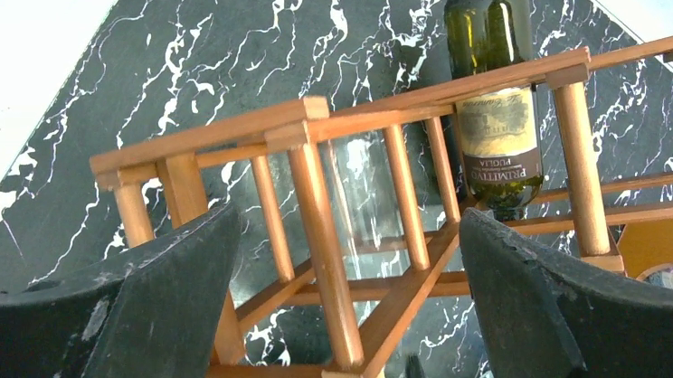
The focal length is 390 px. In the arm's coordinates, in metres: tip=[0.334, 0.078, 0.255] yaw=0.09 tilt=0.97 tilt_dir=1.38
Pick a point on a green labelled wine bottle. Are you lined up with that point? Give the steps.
Green labelled wine bottle: pixel (497, 134)
Going straight down, the gripper lands at: (258, 191)
Gap right in the image ≈ 0.202 m
Gap up in the image ≈ 0.053 m
Image right, in the arm's axes = (cos(yaw), sin(yaw)) = (cos(0.09), sin(0.09)) = (0.996, 0.090)
Image up, in the arm's axes = (-sin(yaw), cos(yaw)) = (-0.090, 0.996)
Move = gap right × image right + gap up × image up = 0.202 × (0.996, 0.090) + 0.053 × (-0.090, 0.996) = (0.196, 0.071) m
New position = tip + move = (0.334, 0.078) + (0.196, 0.071) = (0.530, 0.149) m
Length of the move = √(0.196² + 0.071²) = 0.208 m
Lined up (within 0.02 m)? 0.208 ≥ 0.02, so no
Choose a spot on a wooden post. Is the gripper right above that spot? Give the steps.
Wooden post: pixel (325, 251)
Going straight down, the gripper lands at: (258, 191)
Gap right in the image ≈ -0.006 m (measured in the arm's xy plane; from this camera angle, the point appears right of the landing spot)
Gap up in the image ≈ -0.017 m
Image right, in the arm's axes = (cos(yaw), sin(yaw)) = (cos(0.09), sin(0.09)) = (0.996, 0.090)
Image up, in the arm's axes = (-sin(yaw), cos(yaw)) = (-0.090, 0.996)
Move = gap right × image right + gap up × image up = -0.006 × (0.996, 0.090) + (-0.017) × (-0.090, 0.996) = (-0.004, -0.017) m
New position = tip + move = (0.334, 0.078) + (-0.004, -0.017) = (0.330, 0.061) m
Length of the move = √((-0.004)² + (-0.017)²) = 0.017 m
Lined up (within 0.02 m)? 0.017 < 0.02, so yes
